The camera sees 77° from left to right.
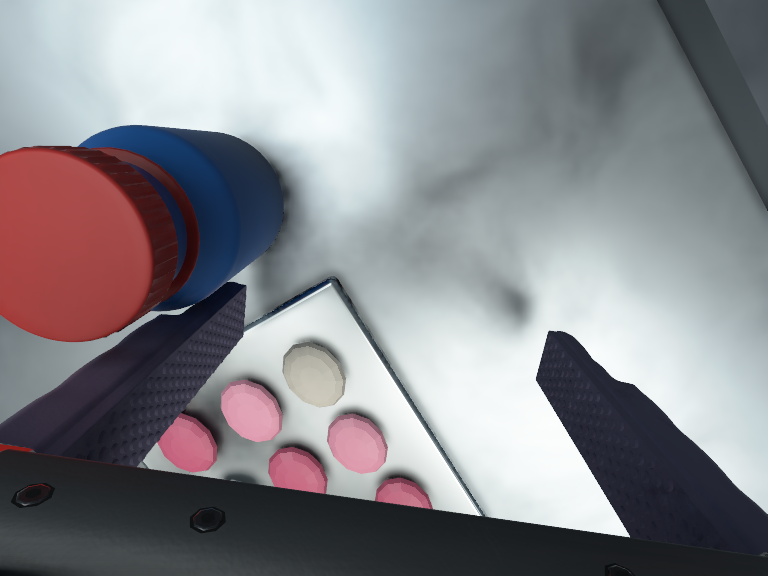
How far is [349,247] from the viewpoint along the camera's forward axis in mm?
223

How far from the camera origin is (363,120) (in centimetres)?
20.7

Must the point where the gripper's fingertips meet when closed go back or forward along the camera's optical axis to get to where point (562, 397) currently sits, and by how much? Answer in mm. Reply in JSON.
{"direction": "back", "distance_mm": 27}

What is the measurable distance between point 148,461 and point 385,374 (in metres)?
0.132

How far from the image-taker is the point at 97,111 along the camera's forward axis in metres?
0.209

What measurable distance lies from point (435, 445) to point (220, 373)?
11.2 centimetres

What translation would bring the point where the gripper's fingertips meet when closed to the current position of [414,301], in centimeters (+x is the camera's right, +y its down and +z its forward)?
(1.0, -1.3, 2.2)

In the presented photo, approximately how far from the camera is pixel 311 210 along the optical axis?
0.218 m

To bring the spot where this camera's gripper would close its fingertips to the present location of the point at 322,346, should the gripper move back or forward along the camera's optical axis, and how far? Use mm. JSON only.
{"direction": "forward", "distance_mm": 20}

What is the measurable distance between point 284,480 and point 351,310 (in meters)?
0.093

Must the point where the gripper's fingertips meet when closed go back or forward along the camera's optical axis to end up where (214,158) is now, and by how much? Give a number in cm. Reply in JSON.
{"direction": "back", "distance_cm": 5.5}

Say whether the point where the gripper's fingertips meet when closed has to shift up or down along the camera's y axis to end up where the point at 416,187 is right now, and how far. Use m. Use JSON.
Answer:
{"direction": "up", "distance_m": 0.064}

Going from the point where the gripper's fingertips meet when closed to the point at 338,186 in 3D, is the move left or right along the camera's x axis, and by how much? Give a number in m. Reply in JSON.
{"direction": "left", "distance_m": 0.025}

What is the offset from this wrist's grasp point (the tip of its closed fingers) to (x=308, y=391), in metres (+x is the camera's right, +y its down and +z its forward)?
(-0.040, 0.029, 0.017)

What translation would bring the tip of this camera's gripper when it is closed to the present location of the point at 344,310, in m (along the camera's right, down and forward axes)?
(-0.023, -0.009, 0.014)

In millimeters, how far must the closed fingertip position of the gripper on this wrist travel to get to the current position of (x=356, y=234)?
49

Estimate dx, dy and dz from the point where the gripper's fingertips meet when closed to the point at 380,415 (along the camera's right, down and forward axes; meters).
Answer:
(-0.006, 0.043, 0.029)

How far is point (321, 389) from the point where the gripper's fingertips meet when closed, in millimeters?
46

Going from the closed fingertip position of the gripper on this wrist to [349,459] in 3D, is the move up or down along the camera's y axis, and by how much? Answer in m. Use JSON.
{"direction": "down", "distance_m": 0.064}

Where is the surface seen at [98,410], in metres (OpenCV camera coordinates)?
(-0.062, 0.027, 0.105)
